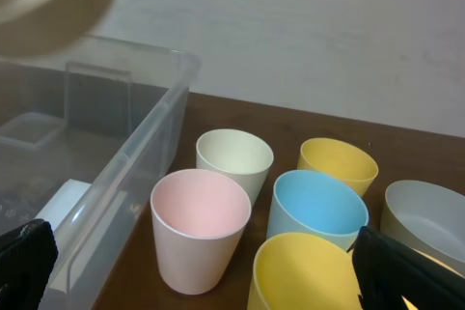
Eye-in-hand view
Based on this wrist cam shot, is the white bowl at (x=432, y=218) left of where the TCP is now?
no
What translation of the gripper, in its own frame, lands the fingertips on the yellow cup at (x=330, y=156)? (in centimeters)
Shift 14.5 cm to the right, 9.7 cm down and 23.9 cm forward.
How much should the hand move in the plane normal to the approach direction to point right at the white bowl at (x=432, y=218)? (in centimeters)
The in-plane displacement from the gripper axis to the white bowl at (x=432, y=218) amounts to 27.3 cm to the right and 17.1 cm down.
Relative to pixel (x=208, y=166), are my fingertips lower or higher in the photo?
In the photo, the fingertips appear lower than pixel (x=208, y=166).
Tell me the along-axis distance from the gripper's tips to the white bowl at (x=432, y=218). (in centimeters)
Approximately 22.2 cm.
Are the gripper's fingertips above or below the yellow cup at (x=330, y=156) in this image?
The gripper's fingertips appear below the yellow cup at (x=330, y=156) in the image.
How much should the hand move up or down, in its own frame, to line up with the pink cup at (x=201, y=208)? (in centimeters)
The up/down offset of the pink cup at (x=201, y=208) from the tool axis, in the end effector's frame, is 10.7 cm down.
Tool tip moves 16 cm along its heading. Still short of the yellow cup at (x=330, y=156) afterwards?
yes
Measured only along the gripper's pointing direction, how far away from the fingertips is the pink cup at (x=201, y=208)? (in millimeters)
Around 159 mm forward.
